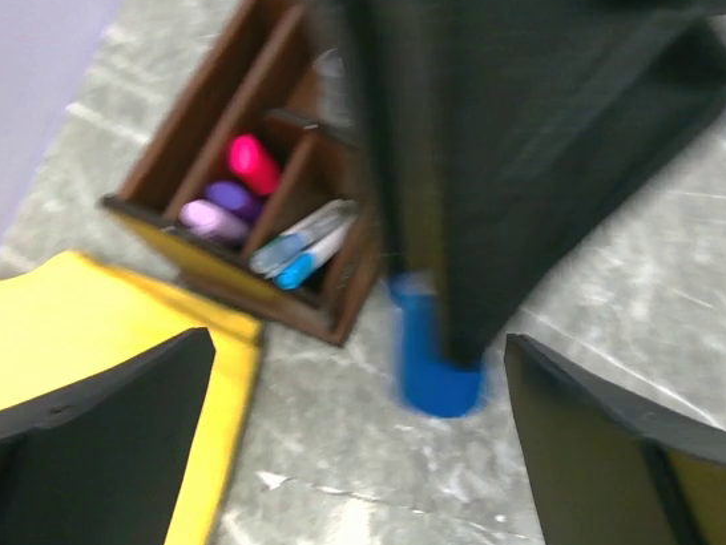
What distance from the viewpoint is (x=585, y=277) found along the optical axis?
0.40 metres

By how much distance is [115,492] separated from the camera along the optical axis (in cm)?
9.8

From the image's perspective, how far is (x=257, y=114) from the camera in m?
0.34

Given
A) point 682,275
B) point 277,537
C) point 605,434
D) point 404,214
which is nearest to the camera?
point 605,434

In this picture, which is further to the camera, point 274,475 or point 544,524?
point 274,475

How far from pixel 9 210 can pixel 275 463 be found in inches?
12.70

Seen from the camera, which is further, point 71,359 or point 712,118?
point 71,359

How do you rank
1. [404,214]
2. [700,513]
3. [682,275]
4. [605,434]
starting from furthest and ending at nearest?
[682,275] > [404,214] > [605,434] > [700,513]

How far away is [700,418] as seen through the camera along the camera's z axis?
359 millimetres

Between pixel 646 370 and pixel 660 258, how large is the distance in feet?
0.30

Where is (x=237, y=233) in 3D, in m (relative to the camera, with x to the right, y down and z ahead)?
(-0.076, -0.024, 0.319)

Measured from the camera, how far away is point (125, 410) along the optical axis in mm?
101

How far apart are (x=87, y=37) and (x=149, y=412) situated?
0.52 metres

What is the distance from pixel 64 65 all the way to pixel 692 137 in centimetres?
54.6

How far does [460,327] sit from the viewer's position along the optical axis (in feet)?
0.36

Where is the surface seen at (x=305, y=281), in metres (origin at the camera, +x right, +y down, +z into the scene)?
(-0.036, 0.006, 0.329)

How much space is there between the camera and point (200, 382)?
0.14 metres

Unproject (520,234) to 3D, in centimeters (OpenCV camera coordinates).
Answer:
(3.1, -0.7, 10.2)

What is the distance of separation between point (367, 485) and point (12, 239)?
367mm

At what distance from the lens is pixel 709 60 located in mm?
92

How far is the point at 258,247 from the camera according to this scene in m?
0.32

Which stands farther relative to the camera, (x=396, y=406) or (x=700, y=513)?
(x=396, y=406)

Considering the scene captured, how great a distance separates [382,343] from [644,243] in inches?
8.77
